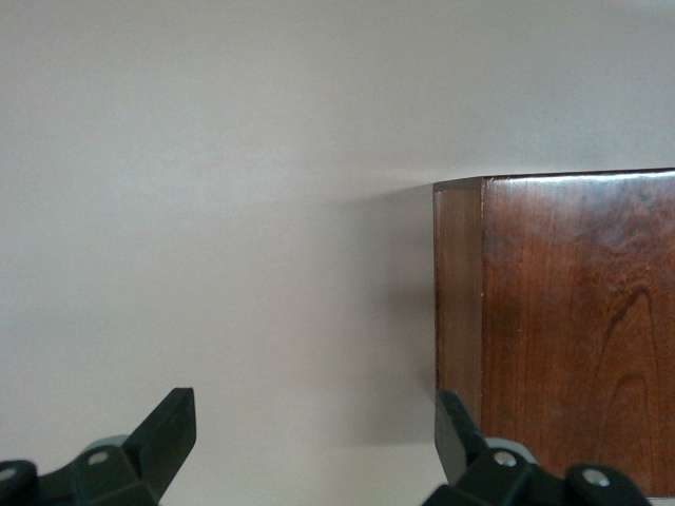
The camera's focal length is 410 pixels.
I need the approach-axis distance from the fingertips to the box at (570,338). Use a full sentence.
Measured along the approach axis, the fingertips are short of the box at (570,338) by 0.24 meters.
Whether the box at (570,338) is to the gripper's right. Return a boolean.
True
